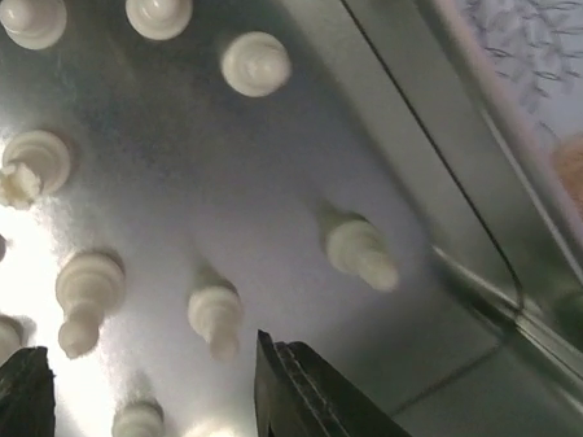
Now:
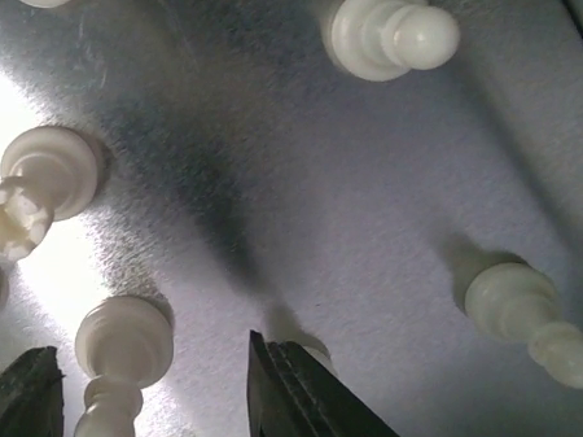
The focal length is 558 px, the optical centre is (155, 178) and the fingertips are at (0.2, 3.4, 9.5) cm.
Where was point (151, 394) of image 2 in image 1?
[111, 322]
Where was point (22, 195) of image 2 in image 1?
[25, 168]
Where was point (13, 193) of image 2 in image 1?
[19, 167]
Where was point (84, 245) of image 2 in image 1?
[61, 214]
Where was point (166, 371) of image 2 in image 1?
[121, 305]
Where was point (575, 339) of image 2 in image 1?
[383, 261]
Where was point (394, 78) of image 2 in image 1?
[265, 95]
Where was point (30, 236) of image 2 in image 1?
[30, 196]
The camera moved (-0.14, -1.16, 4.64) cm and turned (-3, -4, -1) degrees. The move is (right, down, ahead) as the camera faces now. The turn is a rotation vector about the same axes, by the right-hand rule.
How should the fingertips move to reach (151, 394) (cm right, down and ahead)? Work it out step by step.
Match in image 1: (111, 322)
Lens distortion: small
Corrected for the turn = (111, 322) rotated by (3, 4, 1) degrees = (148, 290)
Shift in y = 290 − 394 = -104 px
Pixels from centre = 290 − 178 = 112 px
Depth = (focal length × move down − pixels from centre × move ahead) ÷ shift = (558 × (-1.16) − 112 × 4.64) ÷ (-104) = (-647.28 − 519.68) ÷ (-104) = -1166.96 ÷ (-104) = 11.2 cm
Right of the camera = (x − centre x) × depth ÷ focal length = (151 − 155) × 11.2 ÷ 558 = -0.1 cm
Down from the camera = (y − centre y) × depth ÷ focal length = (394 − 178) × 11.2 ÷ 558 = 4.3 cm
Offset = (right, down, depth) − fingertips = (-0.1, 4.3, 11.2) − (0.2, 3.4, 9.5) = (-0.3, 0.9, 1.7) cm
If I closed now, would that point be between the fingertips? maybe
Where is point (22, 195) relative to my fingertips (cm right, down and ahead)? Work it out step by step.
Match in image 1: (25, 168)
Lens distortion: small
Corrected for the turn = (25, 168) rotated by (3, 4, 1) degrees = (66, 137)
Shift in y = 137 − 195 = -58 px
Pixels from centre = 137 − 178 = -41 px
Depth = (focal length × move down − pixels from centre × move ahead) ÷ shift = (558 × (-1.16) − (-41) × 4.64) ÷ (-58) = (-647.28 − (-190.24)) ÷ (-58) = -457.04 ÷ (-58) = 7.9 cm
Right of the camera = (x − centre x) × depth ÷ focal length = (22 − 155) × 7.9 ÷ 558 = -1.9 cm
Down from the camera = (y − centre y) × depth ÷ focal length = (195 − 178) × 7.9 ÷ 558 = 0.2 cm
Offset = (right, down, depth) − fingertips = (-1.9, 0.2, 7.9) − (0.2, 3.4, 9.5) = (-2.1, -3.2, -1.6) cm
If I closed now, would that point be between the fingertips? no
